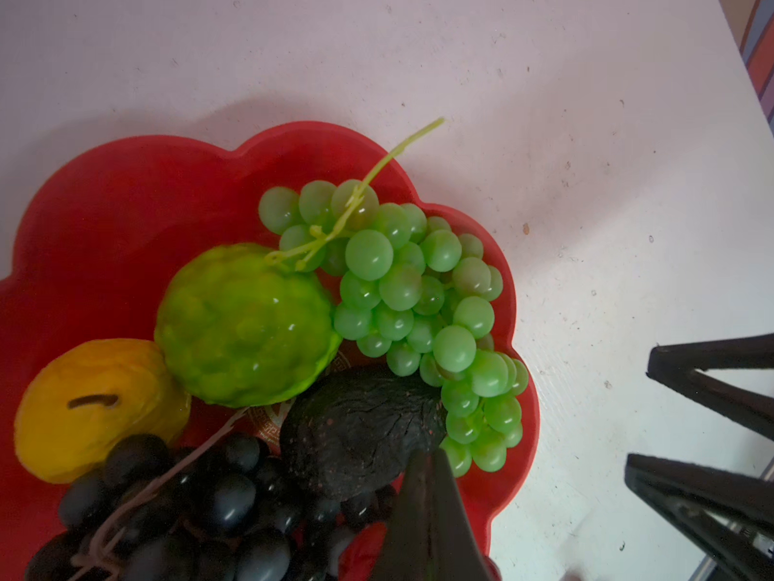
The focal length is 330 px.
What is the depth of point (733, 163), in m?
0.318
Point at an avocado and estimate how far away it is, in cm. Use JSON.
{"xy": [366, 416], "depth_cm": 15.1}
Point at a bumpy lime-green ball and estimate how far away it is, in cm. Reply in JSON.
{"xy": [247, 340], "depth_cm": 12.2}
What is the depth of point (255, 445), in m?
0.148
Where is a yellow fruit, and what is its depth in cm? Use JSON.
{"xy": [105, 392], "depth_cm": 11.6}
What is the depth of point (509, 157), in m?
0.242
